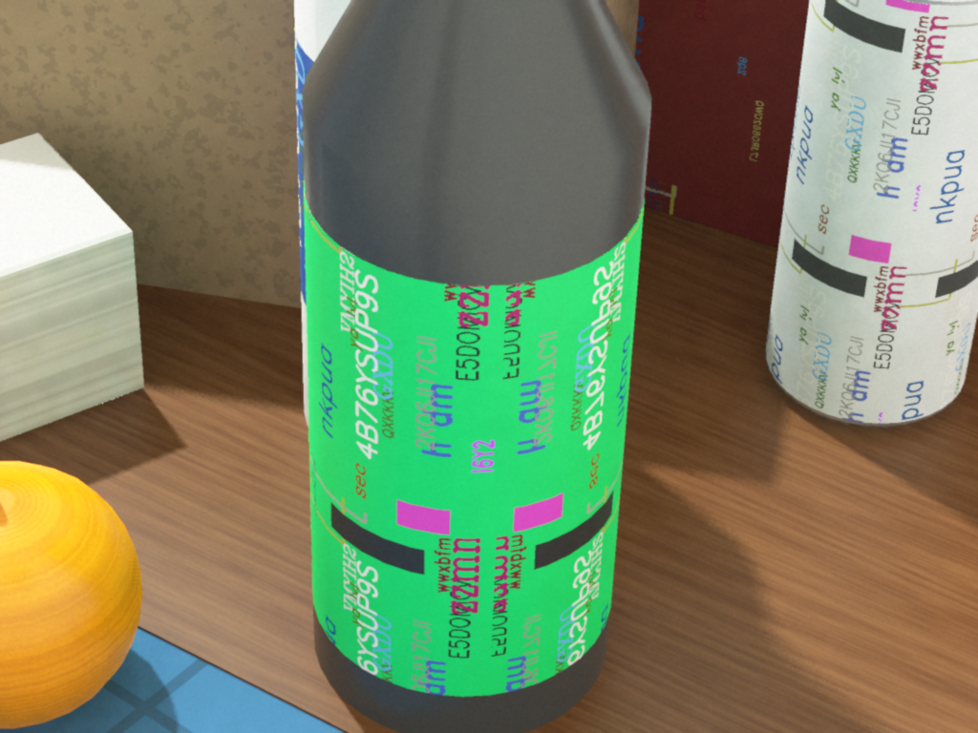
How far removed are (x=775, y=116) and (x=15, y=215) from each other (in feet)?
0.69

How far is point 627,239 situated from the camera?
0.49 meters

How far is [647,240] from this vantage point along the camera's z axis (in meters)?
0.71

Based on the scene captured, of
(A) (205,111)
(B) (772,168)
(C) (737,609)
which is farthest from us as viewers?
(B) (772,168)

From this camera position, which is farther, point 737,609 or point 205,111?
point 205,111

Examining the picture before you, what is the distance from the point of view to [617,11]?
634 mm

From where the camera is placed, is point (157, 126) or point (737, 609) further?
point (157, 126)

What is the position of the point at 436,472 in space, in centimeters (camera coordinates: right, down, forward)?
(-1.1, 2.2, 50.5)

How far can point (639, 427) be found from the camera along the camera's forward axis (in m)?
0.64

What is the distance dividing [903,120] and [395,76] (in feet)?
0.55

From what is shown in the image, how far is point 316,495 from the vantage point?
1.766 ft

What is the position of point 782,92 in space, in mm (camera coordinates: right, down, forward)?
(80, -75, 675)

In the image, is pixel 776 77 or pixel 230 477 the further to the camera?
pixel 776 77

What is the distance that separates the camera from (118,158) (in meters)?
0.66

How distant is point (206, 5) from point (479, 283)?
181mm

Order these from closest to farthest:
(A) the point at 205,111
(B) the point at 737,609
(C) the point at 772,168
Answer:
(B) the point at 737,609 → (A) the point at 205,111 → (C) the point at 772,168

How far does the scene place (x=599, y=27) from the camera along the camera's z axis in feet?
1.54

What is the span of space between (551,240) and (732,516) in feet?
0.54

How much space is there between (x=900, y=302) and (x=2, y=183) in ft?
0.75

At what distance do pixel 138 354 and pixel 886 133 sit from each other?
200 mm

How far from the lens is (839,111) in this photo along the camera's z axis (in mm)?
589

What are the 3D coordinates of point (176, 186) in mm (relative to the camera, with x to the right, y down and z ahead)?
(-84, -48, 662)

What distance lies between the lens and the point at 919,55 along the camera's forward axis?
0.57 metres
